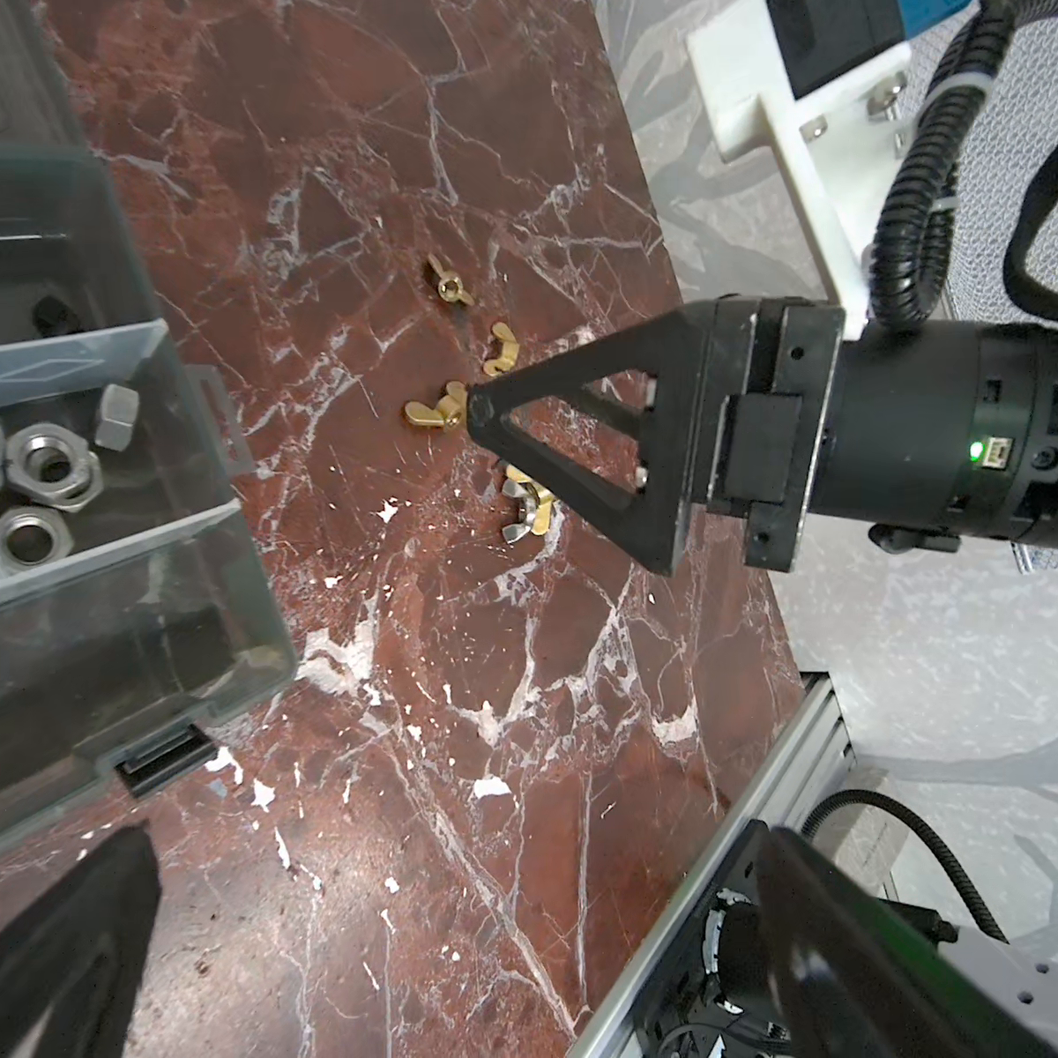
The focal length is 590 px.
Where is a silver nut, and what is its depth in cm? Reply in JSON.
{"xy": [116, 413], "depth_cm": 22.4}
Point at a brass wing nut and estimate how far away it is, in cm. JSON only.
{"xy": [451, 288], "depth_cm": 37.6}
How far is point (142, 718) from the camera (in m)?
0.235
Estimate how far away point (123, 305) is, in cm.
23.2
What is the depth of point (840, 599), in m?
0.610
